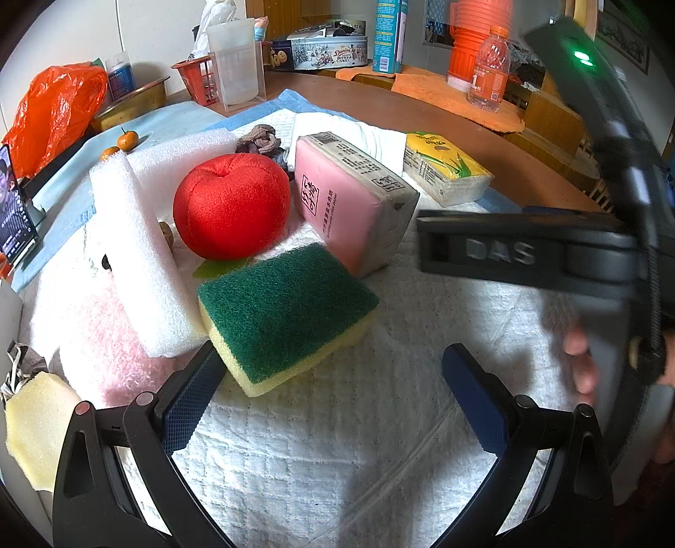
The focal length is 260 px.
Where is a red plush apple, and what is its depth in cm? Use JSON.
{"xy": [233, 202], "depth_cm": 10.4}
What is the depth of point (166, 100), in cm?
35.5
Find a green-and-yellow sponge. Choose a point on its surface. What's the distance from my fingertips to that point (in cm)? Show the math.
Where the fingertips would meet: pixel (333, 343), depth ≈ 13.1 cm
Green-and-yellow sponge: pixel (275, 316), depth ≈ 8.0 cm
Ahead = object depth − fingertip depth = 8.0 − 13.1 = -5.1 cm
Right of the fingertips ≈ -1.8 cm
Down from the fingertips ≈ -2.2 cm
Total distance = √(ahead² + right² + down²) = √((-5.1)² + (-1.8)² + (-2.2)²) = 5.8 cm
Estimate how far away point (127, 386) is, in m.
0.095
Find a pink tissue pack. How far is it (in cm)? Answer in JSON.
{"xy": [359, 206], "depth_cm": 10.4}
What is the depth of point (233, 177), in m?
0.108
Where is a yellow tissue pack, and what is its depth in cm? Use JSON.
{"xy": [441, 168], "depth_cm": 15.2}
